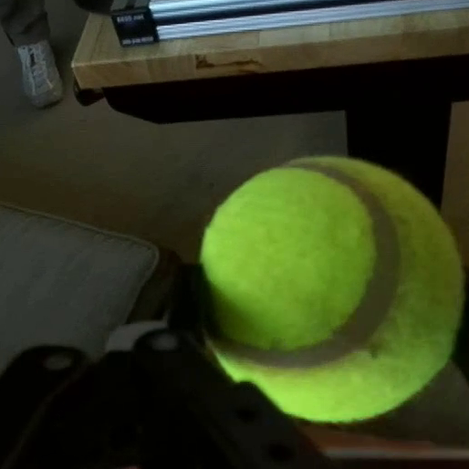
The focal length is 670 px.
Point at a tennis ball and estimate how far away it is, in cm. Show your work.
Pixel: (328, 248)
Endpoints: (319, 156), (348, 420)
Size in the image = sqrt((348 - 319)**2 + (420 - 156)**2) = 266 px
Physical size ~ 6.1 cm
Depth = focal length * physical size / size in the image = 670 * 6.1 / 266 = 15.4 cm
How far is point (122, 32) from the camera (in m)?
0.628
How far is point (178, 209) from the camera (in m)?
1.481
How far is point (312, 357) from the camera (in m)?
0.142
